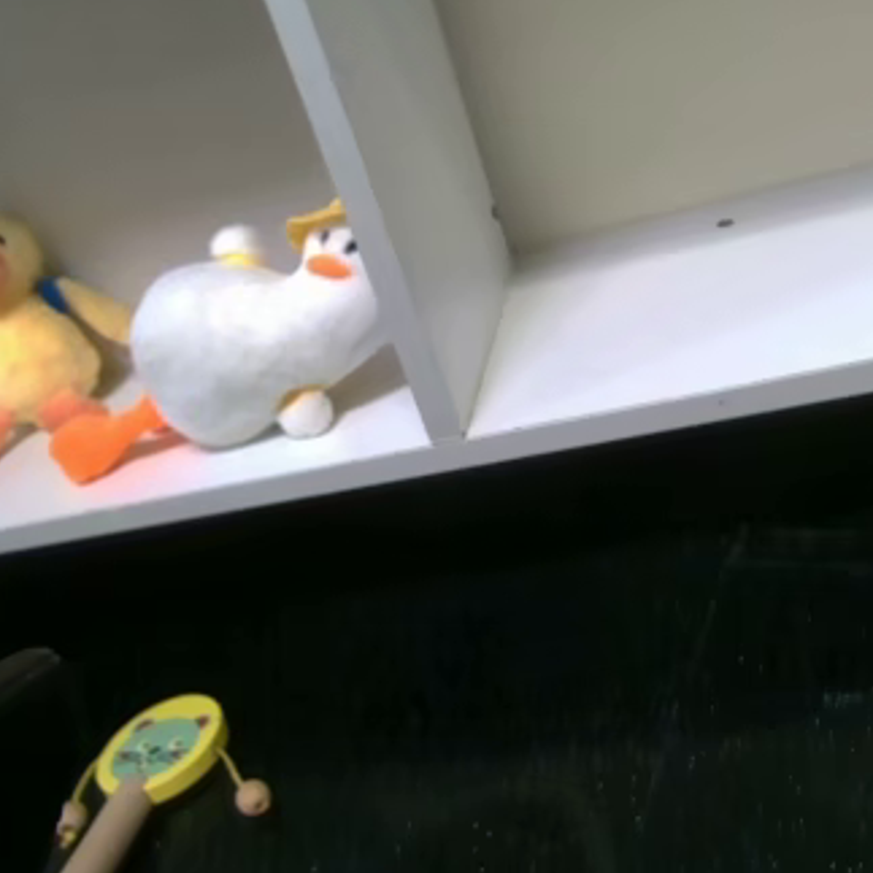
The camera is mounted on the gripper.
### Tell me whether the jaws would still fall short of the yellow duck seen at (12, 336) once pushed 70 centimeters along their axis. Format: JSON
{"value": false}

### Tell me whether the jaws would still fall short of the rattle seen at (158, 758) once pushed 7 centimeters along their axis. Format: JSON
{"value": true}

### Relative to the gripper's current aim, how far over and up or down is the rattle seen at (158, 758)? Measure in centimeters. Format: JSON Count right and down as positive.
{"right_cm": -13.0, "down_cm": 19.9}

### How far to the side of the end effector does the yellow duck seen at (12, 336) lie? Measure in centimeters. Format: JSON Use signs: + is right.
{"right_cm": -25.2}

